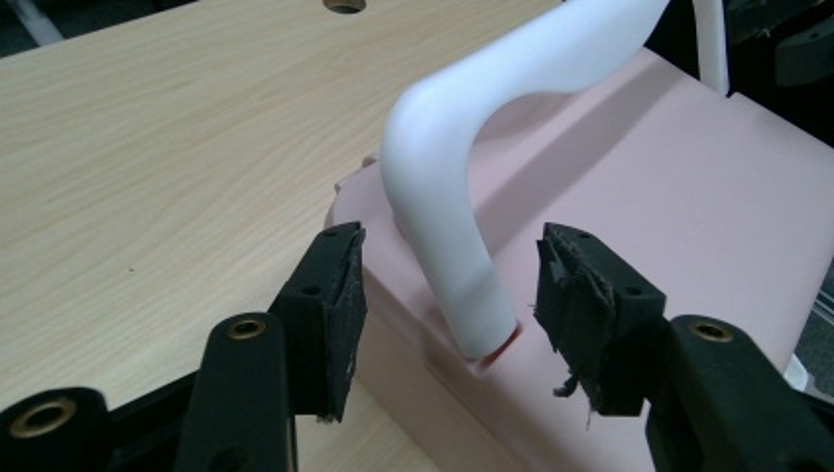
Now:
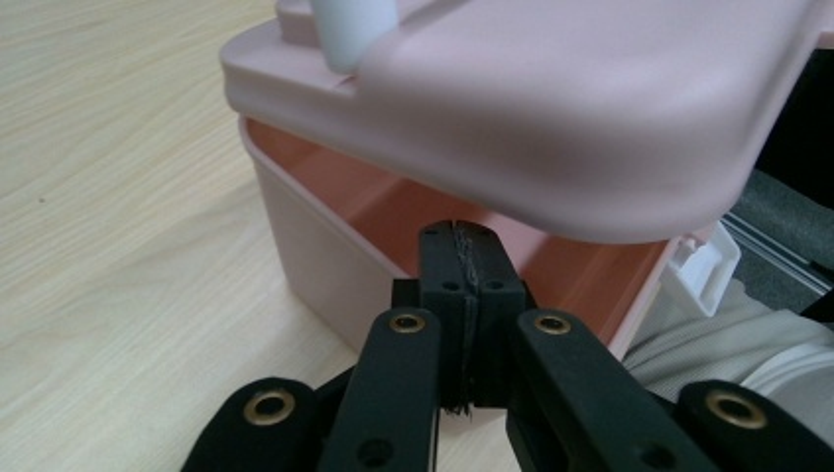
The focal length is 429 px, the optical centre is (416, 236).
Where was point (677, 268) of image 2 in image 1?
hidden
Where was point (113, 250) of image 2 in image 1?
[194, 326]
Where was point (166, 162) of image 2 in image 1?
[244, 233]
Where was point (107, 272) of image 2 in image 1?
[188, 349]
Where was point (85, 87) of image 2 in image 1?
[172, 151]
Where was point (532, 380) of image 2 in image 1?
on the gripper
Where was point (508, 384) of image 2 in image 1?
on the gripper
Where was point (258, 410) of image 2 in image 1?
on the gripper
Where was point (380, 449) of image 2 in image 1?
on the gripper
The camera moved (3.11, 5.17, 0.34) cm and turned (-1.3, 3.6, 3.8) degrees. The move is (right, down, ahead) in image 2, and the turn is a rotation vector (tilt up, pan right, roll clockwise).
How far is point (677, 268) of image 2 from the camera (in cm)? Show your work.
Match in image 1: hidden, so can't triangulate
Depth by eye ≈ 17.1 cm
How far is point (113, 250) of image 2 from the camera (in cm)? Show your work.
Match in image 1: (194, 326)
Lens distortion: small
With the camera's turn undone = (194, 326) rotated by (1.3, -3.6, -3.8) degrees = (166, 335)
Parallax in y = 335 - 250 = 85 px
Pixels from centre = 335 - 236 = 99 px
Depth = (focal length * move down - pixels from centre * move ahead) / parallax = (429 * 5.17 - 99 * 0.34) / 85 = (2217.93 - 33.66) / 85 = 2184.27 / 85 = 25.7 cm
